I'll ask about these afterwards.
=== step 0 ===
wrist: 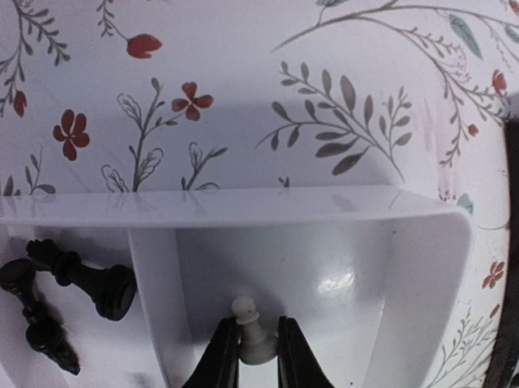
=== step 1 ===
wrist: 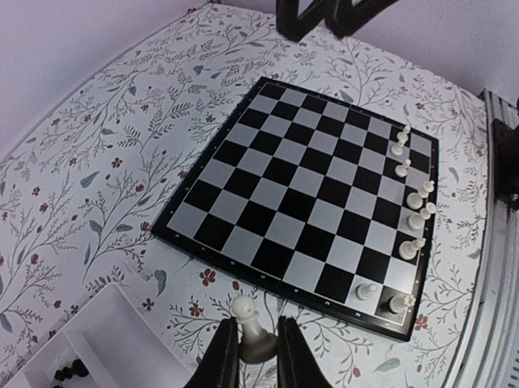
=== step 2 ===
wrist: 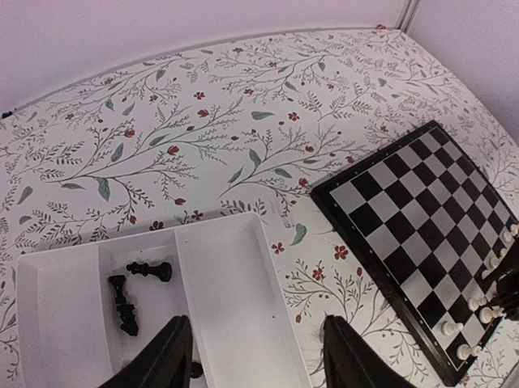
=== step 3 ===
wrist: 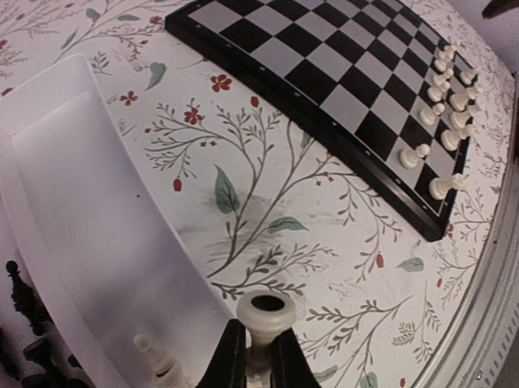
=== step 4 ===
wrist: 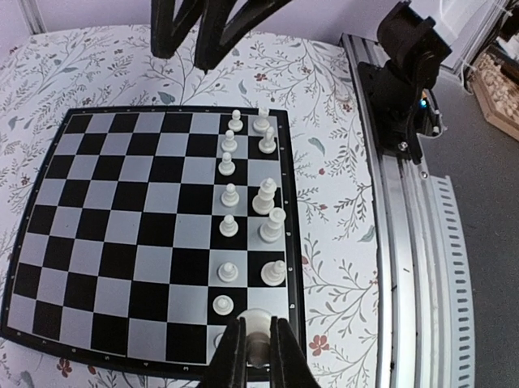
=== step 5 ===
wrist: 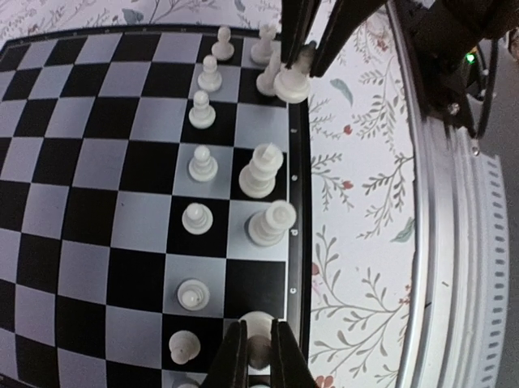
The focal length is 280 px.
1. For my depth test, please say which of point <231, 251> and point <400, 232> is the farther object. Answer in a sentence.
Between point <231, 251> and point <400, 232>, the greater distance from the camera belongs to point <400, 232>.
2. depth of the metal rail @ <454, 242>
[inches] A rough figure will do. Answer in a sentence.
Relative to the camera, the metal rail @ <454, 242> sits at a depth of 7 inches.
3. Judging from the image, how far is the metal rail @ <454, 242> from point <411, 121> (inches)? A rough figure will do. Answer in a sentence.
A straight line from the metal rail @ <454, 242> to point <411, 121> would be 4 inches long.
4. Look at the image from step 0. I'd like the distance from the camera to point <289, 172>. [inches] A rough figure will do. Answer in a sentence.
Point <289, 172> is at a depth of 3 inches.
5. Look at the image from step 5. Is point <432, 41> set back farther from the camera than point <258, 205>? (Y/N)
Y
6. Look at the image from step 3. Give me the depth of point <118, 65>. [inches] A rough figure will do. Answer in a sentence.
Relative to the camera, point <118, 65> sits at a depth of 7 inches.
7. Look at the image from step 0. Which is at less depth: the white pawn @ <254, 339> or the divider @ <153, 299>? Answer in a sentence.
Between the white pawn @ <254, 339> and the divider @ <153, 299>, the one more in the foreground is the divider.
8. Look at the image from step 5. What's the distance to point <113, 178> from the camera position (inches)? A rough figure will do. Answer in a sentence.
Point <113, 178> lies at roughly 6 inches from the camera.
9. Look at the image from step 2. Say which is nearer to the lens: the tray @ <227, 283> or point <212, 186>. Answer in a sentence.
Measured from the camera, the closer of the tray @ <227, 283> and point <212, 186> is the tray @ <227, 283>.
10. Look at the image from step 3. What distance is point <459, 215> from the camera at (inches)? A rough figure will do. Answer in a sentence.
The depth of point <459, 215> is 8 inches.
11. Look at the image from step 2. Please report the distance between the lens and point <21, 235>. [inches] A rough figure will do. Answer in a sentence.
Point <21, 235> lies at roughly 10 inches from the camera.
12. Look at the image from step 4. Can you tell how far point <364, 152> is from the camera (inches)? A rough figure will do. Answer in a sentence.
Measured from the camera, point <364, 152> is 13 inches away.
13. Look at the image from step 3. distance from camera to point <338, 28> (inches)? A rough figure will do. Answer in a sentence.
In camera coordinates, point <338, 28> has a depth of 9 inches.
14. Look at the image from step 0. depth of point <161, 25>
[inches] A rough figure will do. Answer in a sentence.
Point <161, 25> sits 3 inches from the camera.
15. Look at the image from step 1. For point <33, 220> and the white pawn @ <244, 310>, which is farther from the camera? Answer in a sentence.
Comparing the white pawn @ <244, 310> and point <33, 220>, the more distant object is point <33, 220>.
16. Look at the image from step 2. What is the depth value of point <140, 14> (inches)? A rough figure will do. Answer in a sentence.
Point <140, 14> lies at roughly 15 inches from the camera.
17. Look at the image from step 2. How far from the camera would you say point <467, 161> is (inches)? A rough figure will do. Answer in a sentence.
From the lens, point <467, 161> is about 14 inches away.
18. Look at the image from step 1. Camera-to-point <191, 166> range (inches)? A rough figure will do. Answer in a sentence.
The distance from the camera to point <191, 166> comes out to 13 inches.
